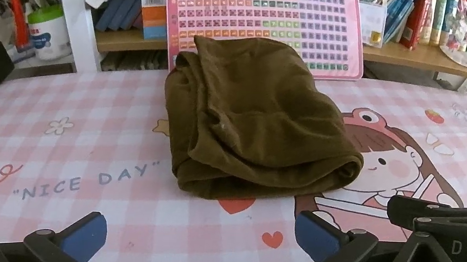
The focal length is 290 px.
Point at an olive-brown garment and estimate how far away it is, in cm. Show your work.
Position in the image: (252, 124)
Edges: (167, 119), (341, 113)
Span in the image = √((341 - 167)² + (119 - 113)²) = 174 px
Real span ≈ 16.2 cm
Depth = focal length × real span / span in the image = 290 × 16.2 / 174 = 27.0 cm
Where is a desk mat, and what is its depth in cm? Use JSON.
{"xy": [107, 116], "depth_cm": 34.9}
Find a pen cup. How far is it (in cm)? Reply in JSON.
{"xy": [48, 30], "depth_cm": 46.6}
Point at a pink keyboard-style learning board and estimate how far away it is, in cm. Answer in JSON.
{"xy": [279, 3], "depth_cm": 39.1}
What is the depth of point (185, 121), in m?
0.258
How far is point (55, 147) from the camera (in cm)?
30.3
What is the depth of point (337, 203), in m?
0.236
